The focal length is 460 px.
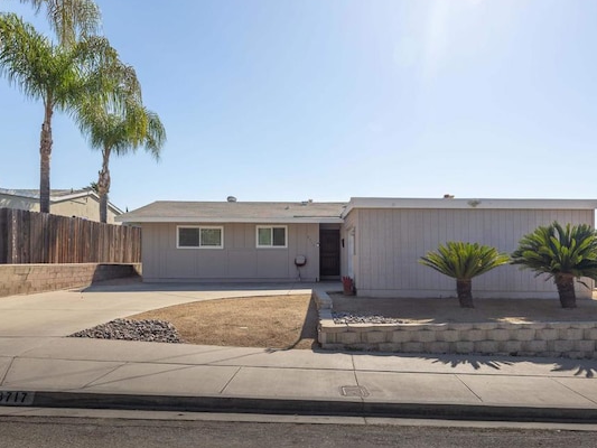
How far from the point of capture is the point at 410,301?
11172mm

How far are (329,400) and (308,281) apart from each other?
13.0 metres

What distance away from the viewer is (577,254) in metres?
9.53

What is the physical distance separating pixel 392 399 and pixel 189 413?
2.33m

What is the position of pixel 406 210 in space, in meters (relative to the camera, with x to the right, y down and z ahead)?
(2.89, -0.37, 12.22)

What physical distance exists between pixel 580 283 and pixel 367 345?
7.24m

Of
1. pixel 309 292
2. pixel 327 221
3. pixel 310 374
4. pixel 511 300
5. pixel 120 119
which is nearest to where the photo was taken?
pixel 310 374

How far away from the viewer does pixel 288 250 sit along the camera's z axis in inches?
728

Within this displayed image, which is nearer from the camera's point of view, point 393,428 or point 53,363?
point 393,428

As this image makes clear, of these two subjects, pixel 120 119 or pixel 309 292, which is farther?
pixel 120 119

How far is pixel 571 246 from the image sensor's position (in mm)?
9624

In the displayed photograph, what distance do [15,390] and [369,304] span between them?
7364mm

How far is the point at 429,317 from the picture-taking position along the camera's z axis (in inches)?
361

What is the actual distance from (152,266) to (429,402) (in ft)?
48.8

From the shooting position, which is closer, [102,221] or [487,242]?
[487,242]

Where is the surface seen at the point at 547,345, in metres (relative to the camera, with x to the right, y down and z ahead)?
(4.45, 2.18, 8.07)

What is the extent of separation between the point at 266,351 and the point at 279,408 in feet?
7.47

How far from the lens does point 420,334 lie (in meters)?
7.96

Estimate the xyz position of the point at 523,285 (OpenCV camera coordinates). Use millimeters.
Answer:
(5993, 1626, 12035)

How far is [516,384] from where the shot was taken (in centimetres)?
605

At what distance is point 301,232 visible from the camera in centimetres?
1856

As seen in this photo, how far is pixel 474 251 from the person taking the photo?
974cm

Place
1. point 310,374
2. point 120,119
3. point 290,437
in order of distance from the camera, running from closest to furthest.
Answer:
point 290,437, point 310,374, point 120,119
